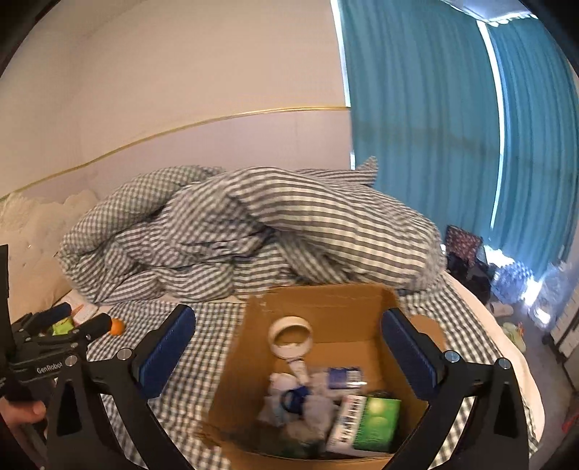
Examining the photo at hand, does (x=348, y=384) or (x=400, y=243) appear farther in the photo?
(x=400, y=243)

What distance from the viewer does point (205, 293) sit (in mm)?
584

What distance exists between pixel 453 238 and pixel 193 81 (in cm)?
230.4

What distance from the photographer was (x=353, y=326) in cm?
40.5

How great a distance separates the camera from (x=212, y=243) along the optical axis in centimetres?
55.0

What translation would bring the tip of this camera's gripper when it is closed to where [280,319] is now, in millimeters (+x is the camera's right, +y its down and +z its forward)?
(-18, 108, 277)

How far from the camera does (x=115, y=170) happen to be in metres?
1.260

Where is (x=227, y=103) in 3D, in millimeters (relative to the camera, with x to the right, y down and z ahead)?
(-377, -849, 1138)

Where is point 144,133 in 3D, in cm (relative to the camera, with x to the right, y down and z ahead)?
(-100.5, -75.8, 117.5)

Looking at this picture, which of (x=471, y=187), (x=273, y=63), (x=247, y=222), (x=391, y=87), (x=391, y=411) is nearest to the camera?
(x=391, y=411)

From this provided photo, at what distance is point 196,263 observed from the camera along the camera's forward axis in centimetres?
60.1

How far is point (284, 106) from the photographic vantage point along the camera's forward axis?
3.792ft

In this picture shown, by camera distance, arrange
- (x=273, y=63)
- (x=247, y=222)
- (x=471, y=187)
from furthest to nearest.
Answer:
(x=471, y=187)
(x=273, y=63)
(x=247, y=222)

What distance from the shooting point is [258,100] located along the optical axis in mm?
1136

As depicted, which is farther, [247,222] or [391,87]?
[391,87]

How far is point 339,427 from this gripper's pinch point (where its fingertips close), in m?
0.220

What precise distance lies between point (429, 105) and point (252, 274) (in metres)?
1.632

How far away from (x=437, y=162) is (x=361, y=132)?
26.14 inches

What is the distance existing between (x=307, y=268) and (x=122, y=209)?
0.551 metres

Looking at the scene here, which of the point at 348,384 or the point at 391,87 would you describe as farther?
the point at 391,87

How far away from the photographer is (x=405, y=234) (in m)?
0.389

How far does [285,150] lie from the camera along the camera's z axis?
1274 mm

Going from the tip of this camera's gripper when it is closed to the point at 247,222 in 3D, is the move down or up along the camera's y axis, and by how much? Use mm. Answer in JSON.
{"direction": "up", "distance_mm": 86}

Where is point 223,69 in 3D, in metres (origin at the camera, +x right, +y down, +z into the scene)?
(-0.408, -1.069, 1.030)

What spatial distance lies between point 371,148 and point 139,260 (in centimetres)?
141.4

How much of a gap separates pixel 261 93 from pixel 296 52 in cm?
35.5

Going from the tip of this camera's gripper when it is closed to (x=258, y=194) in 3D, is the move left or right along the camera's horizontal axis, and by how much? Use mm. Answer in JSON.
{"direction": "left", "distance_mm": 65}
